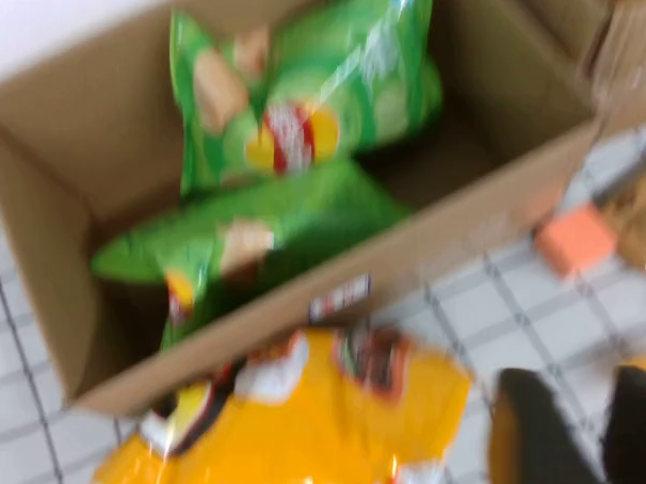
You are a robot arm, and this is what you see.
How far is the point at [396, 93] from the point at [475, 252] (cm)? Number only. 12.8
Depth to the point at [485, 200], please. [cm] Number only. 36.9
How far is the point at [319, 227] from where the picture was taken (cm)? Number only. 39.9
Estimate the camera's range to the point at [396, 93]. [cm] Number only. 44.0
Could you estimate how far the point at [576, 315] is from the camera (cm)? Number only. 46.8
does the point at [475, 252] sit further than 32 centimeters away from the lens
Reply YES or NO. YES
